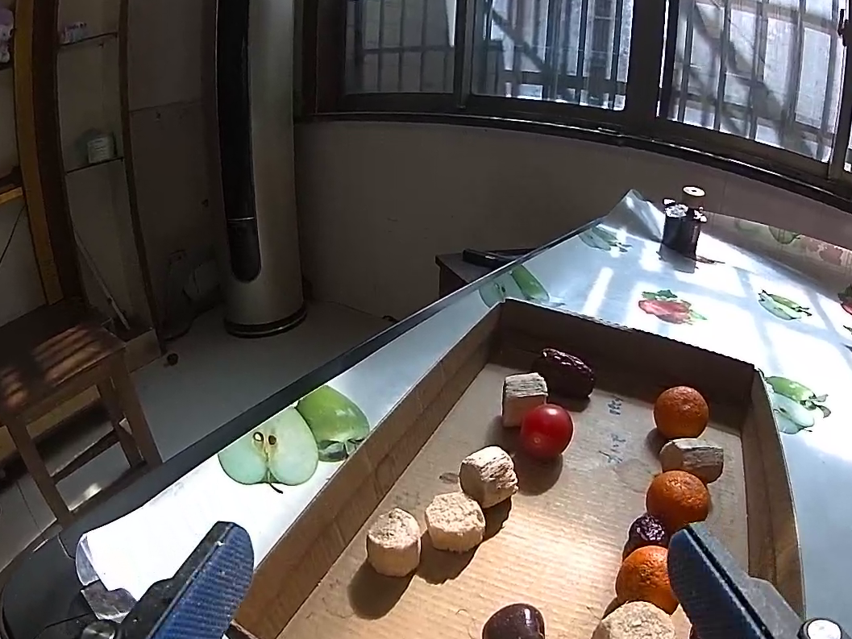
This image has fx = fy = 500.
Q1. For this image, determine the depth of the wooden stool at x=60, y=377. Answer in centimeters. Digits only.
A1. 79.1

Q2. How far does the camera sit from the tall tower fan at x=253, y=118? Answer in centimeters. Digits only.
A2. 146.3

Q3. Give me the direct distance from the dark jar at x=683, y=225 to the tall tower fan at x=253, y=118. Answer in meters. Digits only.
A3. 1.507

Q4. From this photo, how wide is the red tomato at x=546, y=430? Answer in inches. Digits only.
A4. 1.1

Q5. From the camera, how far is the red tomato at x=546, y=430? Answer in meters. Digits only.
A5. 0.260

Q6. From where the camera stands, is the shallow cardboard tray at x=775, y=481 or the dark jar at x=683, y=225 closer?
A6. shallow cardboard tray

